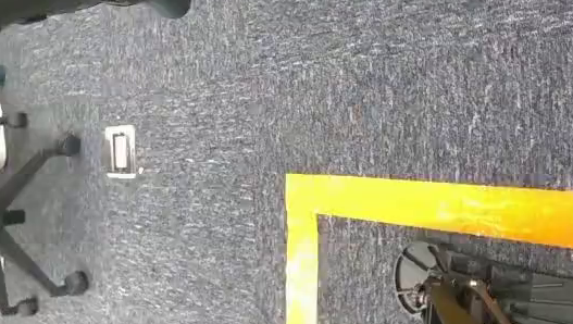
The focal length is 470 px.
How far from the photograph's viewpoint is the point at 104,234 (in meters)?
1.178

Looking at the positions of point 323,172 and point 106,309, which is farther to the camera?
point 106,309

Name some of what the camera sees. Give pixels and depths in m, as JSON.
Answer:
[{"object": "grey carpet", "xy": [495, 41], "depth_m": 0.655}]

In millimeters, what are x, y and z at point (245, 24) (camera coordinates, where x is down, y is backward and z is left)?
(-266, -893, 81)

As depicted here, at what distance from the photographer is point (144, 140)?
1073 millimetres

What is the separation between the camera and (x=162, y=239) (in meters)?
1.058

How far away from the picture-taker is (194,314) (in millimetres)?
1019

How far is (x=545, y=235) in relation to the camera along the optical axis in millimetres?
641

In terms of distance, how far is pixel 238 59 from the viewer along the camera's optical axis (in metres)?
0.908

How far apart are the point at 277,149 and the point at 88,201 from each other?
0.625 meters

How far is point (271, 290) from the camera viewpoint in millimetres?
902

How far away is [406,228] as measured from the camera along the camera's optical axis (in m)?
0.749

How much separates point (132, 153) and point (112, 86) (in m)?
0.178

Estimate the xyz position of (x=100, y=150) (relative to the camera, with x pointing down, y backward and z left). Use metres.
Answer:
(-0.029, -1.173, 0.477)

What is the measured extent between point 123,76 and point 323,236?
63.3 cm

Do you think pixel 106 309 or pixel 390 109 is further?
pixel 106 309
